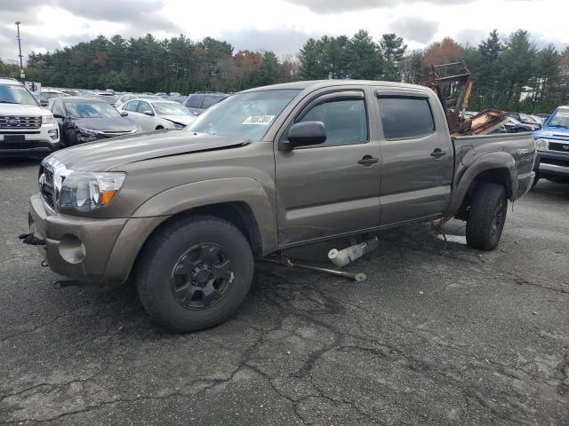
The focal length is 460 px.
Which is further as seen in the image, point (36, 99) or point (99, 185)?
point (36, 99)

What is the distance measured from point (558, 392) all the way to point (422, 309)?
121 cm

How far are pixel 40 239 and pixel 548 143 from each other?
9.95 metres

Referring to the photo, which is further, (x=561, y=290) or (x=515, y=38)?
(x=515, y=38)

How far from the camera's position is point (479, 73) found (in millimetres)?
59656

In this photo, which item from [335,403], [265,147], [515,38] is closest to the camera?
[335,403]

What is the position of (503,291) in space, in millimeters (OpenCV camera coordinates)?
(2037, 731, 4293)

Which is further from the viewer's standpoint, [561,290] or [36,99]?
[36,99]

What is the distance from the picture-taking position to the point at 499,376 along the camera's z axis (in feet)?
9.50

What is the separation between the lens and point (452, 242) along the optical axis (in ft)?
18.9

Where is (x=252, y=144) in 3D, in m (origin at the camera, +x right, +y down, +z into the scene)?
(-0.24, -0.52, 3.48)

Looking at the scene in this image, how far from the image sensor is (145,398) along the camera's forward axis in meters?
2.55

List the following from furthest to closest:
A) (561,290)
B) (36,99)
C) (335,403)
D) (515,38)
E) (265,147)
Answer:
(515,38)
(36,99)
(561,290)
(265,147)
(335,403)

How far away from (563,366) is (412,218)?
72.0 inches

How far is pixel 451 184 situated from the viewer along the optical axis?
4.76 metres

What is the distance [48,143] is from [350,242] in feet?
26.3

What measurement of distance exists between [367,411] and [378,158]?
223 centimetres

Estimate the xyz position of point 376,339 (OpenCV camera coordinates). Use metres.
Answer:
(0.65, 0.90, 3.29)

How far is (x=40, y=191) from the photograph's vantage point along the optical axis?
3.73m

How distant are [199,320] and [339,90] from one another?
88.3 inches

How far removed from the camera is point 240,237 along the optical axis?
10.9ft

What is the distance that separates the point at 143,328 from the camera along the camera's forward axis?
130 inches

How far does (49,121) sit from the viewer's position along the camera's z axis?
32.9ft
